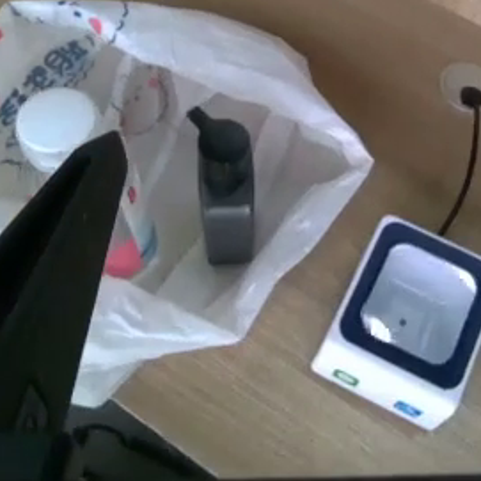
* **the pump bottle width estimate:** 1.3 in
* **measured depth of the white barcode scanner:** 14.6 in
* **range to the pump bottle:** 14.2 in
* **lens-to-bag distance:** 15.7 in
